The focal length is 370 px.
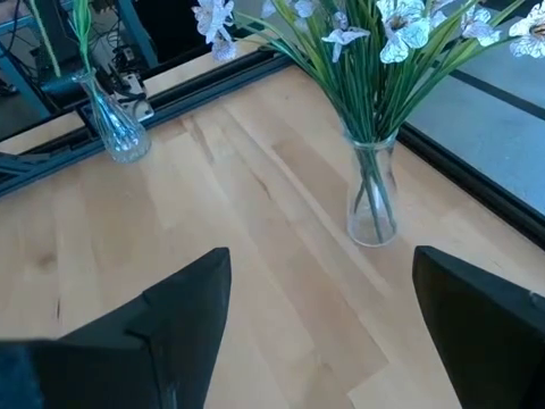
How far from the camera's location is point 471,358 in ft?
0.255

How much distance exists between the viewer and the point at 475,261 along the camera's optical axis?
0.364 metres

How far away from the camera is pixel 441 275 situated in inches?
3.50

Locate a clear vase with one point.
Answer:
(372, 205)

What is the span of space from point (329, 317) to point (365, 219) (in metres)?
0.107

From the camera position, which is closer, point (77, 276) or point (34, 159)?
point (77, 276)

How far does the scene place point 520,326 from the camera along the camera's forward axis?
6.3 centimetres

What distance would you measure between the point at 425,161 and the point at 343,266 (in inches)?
7.39

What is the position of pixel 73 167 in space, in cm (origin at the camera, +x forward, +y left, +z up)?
(63.7, 34.1, 6.3)

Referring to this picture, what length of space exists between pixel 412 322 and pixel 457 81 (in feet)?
6.619

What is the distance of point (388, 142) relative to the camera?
30.9 centimetres

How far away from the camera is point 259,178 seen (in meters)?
0.515

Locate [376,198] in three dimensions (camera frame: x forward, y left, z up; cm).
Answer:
(36.1, -10.3, 0.6)

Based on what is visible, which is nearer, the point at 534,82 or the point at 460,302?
the point at 460,302

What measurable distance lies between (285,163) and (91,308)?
0.306 meters

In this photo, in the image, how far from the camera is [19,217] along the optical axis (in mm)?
575

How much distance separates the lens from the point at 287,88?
65.4 centimetres

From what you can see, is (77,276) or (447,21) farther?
(77,276)
